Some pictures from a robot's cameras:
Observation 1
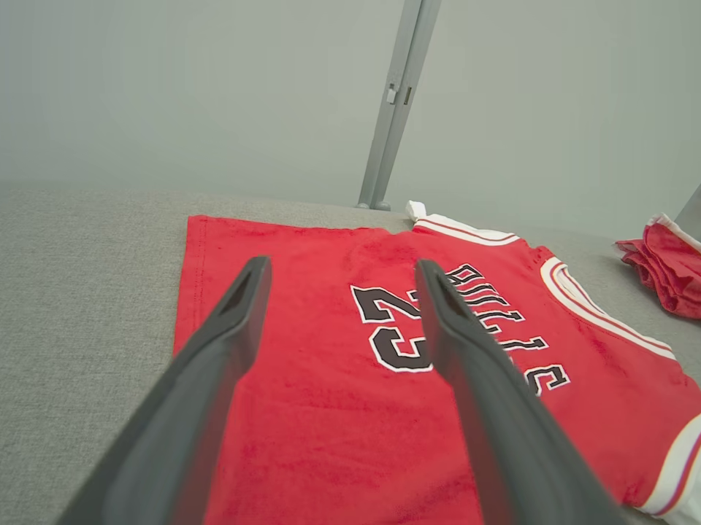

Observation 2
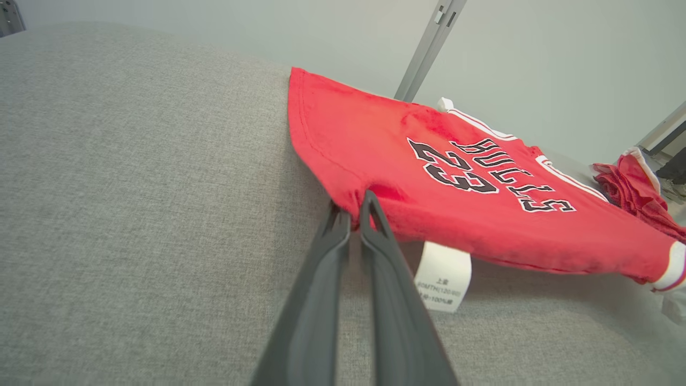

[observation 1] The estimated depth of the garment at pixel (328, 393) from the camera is 8.8 inches.
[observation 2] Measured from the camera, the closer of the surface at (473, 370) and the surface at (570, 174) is the surface at (473, 370).
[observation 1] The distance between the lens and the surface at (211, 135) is 26.0 inches.
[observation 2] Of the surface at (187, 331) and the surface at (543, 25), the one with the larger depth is the surface at (543, 25).
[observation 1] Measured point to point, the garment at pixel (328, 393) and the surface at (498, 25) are 29.7 inches apart.
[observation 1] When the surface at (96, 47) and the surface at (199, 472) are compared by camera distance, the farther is the surface at (96, 47).
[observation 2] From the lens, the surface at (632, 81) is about 29.7 inches away.
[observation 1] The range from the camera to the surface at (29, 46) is 20.3 inches.
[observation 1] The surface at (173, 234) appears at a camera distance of 12.9 inches.
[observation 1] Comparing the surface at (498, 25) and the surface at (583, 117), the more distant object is the surface at (583, 117).
